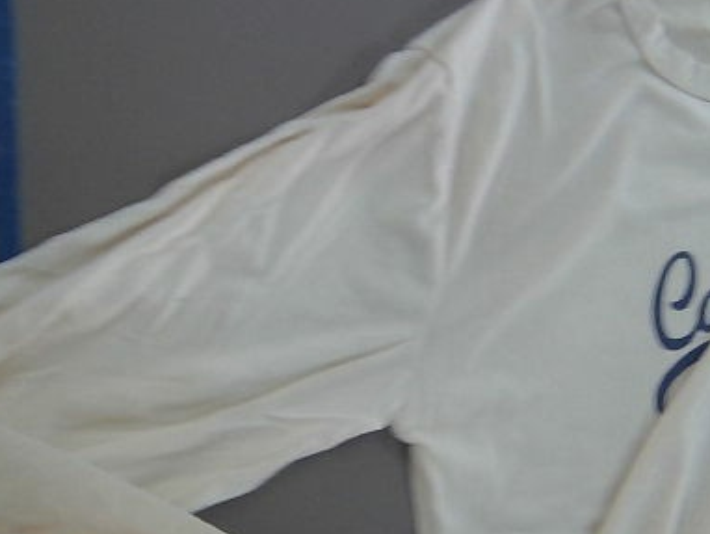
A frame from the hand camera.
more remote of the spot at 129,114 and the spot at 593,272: spot at 593,272
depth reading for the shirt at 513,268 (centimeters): 39.5
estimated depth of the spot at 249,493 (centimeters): 34.9
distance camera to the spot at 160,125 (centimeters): 34.5
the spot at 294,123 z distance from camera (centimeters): 35.6
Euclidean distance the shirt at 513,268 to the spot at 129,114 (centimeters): 18.0
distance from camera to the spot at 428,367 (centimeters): 37.8
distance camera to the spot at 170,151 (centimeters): 34.6
